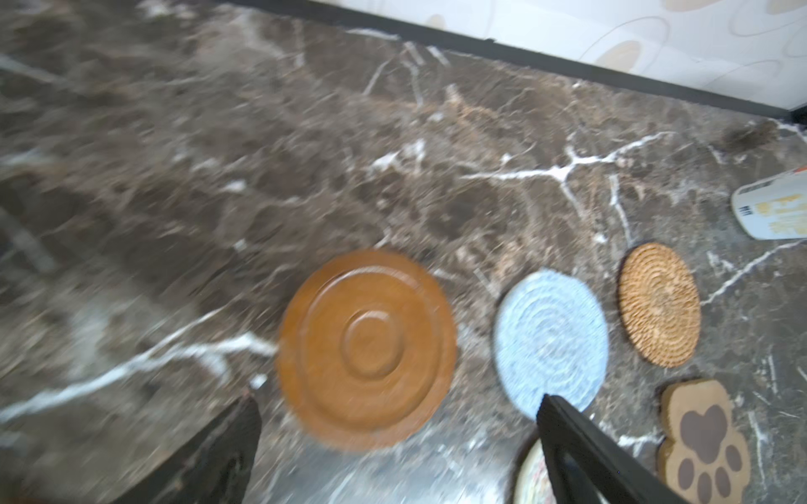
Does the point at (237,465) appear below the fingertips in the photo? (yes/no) yes
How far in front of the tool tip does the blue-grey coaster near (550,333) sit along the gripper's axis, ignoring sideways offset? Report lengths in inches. ~4.1 inches
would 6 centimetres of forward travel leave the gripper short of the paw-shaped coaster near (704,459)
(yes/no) yes
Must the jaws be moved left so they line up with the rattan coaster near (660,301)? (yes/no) no
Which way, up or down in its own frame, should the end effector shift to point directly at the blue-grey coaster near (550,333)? down
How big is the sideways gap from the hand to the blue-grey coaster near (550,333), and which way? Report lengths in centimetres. 11.6 centimetres to the right
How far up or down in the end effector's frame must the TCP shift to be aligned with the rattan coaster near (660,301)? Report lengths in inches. 2.7 inches down
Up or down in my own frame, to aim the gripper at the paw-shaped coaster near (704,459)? down
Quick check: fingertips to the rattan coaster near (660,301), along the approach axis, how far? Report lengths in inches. ~6.0 inches
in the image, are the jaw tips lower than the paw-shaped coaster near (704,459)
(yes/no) no
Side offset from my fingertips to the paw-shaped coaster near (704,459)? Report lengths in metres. 0.271 metres to the right
